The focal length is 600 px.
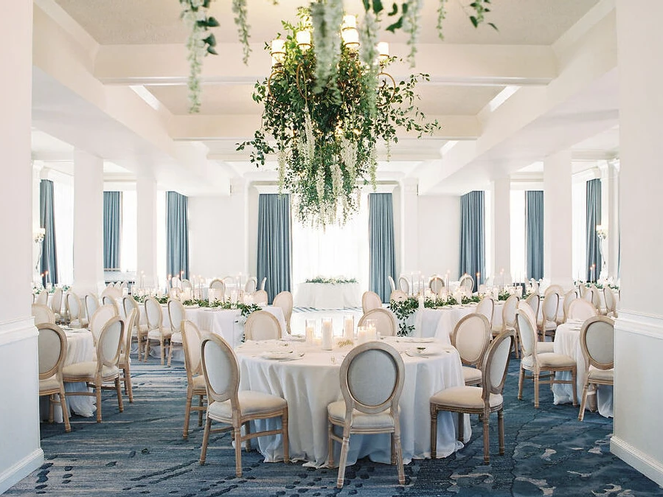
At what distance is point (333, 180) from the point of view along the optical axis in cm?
542

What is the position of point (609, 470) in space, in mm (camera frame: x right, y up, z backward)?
(2004, -1598, -4323)

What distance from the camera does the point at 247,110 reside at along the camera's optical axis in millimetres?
9517

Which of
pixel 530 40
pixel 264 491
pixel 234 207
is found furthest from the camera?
pixel 234 207

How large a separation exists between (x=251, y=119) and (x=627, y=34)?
6.48 meters

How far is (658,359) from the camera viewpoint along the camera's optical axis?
4.06 m

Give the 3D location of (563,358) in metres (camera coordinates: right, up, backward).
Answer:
(2.46, -1.17, -6.38)

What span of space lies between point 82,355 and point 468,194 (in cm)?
1386

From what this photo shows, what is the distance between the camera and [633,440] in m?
4.37

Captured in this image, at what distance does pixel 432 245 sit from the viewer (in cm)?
1805

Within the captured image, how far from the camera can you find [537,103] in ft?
24.4

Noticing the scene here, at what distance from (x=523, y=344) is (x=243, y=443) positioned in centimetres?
333

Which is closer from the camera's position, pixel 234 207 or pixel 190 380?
pixel 190 380

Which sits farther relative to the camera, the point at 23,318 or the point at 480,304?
the point at 480,304

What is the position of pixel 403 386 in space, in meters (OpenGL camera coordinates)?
(0.49, -0.95, -4.12)

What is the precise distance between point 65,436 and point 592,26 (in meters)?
6.21

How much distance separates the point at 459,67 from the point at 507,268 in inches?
289

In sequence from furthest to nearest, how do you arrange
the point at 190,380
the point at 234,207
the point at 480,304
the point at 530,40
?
the point at 234,207, the point at 480,304, the point at 530,40, the point at 190,380

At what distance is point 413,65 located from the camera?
2164 millimetres

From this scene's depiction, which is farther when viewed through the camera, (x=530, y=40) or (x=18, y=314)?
(x=530, y=40)

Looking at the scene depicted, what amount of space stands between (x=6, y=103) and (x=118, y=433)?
2.96 metres

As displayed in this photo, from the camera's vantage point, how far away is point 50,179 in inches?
611

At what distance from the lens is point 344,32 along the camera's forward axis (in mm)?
4153
